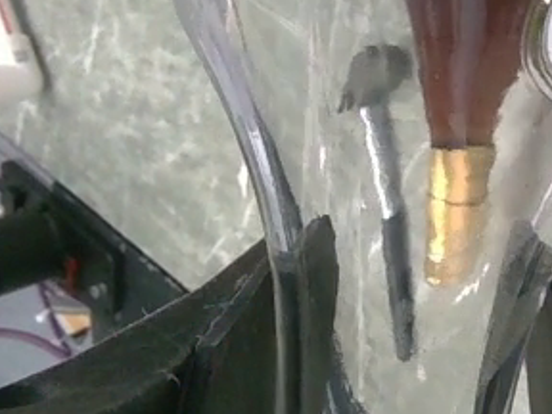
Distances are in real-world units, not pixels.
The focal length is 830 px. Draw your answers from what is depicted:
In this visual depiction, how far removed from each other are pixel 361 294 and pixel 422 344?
10 mm

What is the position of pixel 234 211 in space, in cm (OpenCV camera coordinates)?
(-2.4, 0.2, 55.0)

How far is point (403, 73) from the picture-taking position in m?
0.097

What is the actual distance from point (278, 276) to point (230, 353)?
0.025 metres

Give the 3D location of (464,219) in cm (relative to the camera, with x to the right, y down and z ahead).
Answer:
(2.4, 0.2, 10.3)

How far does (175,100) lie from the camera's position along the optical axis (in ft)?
1.870

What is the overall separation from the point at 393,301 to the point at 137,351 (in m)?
0.033

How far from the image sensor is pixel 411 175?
102mm

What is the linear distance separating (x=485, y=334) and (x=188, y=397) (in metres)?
0.045

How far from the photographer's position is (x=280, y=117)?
0.104m

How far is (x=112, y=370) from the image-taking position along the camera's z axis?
0.284 ft

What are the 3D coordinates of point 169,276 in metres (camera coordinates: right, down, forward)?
(-0.074, 0.050, 0.643)

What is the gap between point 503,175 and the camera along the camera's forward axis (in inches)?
3.97

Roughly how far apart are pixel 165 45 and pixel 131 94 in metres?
0.067

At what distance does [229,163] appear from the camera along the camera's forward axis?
54.0cm

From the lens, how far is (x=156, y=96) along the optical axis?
58.7cm

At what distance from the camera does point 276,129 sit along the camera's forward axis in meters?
0.105
